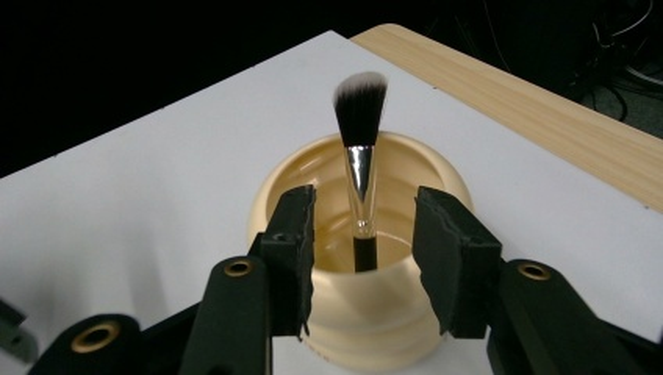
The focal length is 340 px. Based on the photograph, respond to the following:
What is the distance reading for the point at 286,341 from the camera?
209 mm

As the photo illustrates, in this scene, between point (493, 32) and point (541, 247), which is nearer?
point (541, 247)

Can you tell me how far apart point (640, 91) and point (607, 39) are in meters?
0.275

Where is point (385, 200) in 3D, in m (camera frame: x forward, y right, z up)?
(0.207, 0.033, -0.008)

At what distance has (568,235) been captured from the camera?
221 mm

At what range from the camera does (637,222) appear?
0.719 ft

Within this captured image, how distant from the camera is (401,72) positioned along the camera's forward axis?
1.223 ft

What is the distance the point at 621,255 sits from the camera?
0.207m

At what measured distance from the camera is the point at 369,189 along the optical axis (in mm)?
164

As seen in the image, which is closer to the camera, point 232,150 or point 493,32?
point 232,150

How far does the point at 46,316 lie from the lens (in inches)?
9.96

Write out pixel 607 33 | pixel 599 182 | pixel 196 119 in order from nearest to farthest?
pixel 599 182
pixel 196 119
pixel 607 33

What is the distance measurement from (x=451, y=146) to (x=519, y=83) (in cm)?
14.5

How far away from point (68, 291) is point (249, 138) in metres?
0.198

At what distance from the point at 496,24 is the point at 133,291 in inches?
52.44

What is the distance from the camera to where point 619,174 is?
270mm

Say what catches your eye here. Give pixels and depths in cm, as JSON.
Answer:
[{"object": "jar", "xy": [368, 313], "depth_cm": 12.6}, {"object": "brush", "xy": [360, 117], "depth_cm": 15.4}]

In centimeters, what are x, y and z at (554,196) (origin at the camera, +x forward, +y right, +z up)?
(24.2, 16.0, -0.6)
